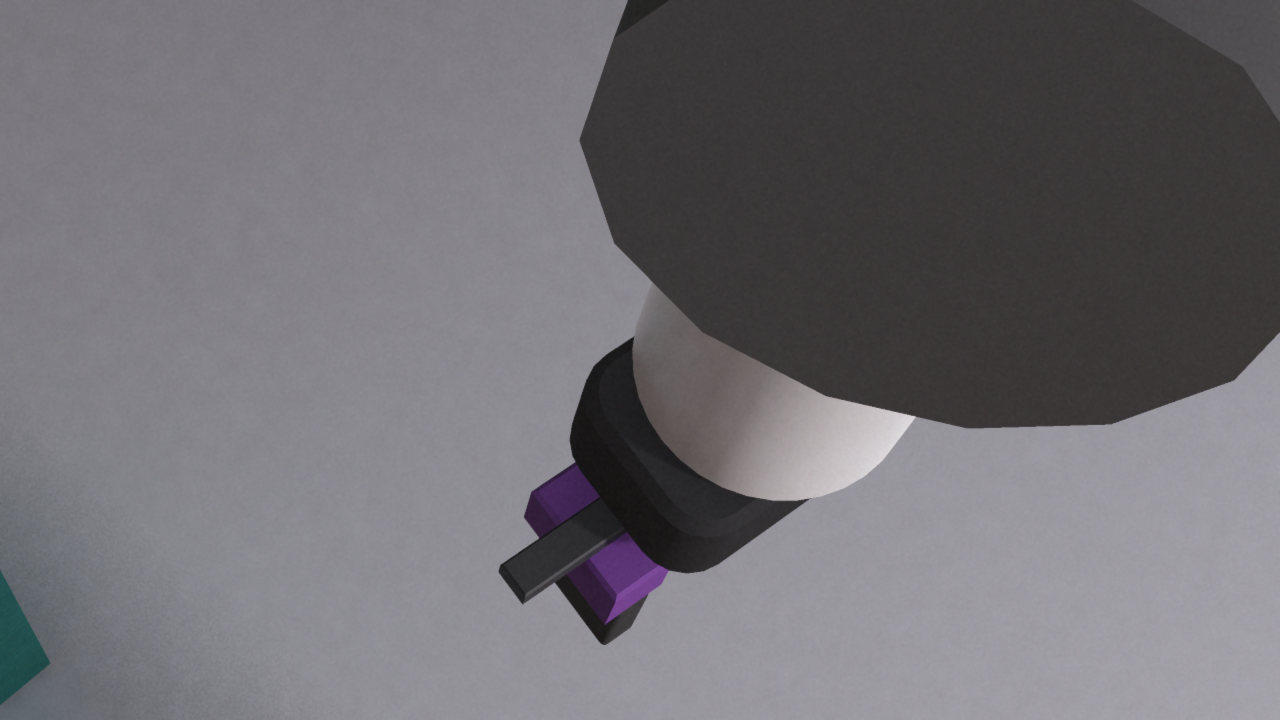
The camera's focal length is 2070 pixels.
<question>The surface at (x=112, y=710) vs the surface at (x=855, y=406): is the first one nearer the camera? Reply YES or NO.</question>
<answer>NO</answer>
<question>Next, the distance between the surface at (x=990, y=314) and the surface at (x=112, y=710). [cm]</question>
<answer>152</answer>
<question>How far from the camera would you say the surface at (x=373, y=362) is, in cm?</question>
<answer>186</answer>
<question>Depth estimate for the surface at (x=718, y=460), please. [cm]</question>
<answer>38</answer>
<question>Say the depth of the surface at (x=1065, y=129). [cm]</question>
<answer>22</answer>
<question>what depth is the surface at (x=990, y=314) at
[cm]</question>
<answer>26</answer>
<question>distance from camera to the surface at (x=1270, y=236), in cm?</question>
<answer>23</answer>
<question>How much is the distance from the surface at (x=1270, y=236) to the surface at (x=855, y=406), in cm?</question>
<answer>12</answer>
